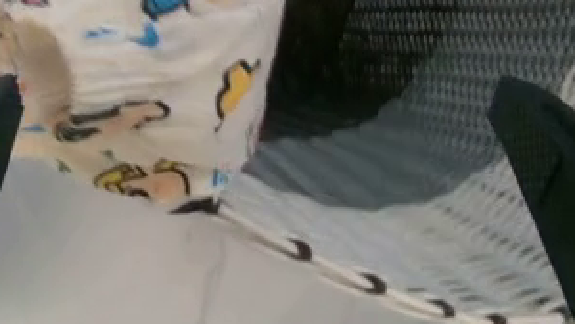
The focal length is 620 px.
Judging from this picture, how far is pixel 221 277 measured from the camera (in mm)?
795

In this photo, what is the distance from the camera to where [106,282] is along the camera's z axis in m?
0.709

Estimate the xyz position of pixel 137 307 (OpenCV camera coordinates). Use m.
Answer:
(-0.180, 0.173, 0.742)

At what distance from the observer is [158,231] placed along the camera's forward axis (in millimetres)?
724

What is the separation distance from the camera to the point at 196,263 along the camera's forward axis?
76.8 centimetres

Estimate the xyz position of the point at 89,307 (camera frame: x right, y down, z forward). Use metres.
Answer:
(-0.228, 0.168, 0.708)

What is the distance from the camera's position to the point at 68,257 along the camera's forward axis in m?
0.674

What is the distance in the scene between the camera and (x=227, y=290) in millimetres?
807

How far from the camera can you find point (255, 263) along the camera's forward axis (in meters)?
0.817

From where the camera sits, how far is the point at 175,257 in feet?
2.457

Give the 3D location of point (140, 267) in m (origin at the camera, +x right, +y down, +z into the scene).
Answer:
(-0.172, 0.123, 0.726)

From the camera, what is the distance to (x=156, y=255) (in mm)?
733
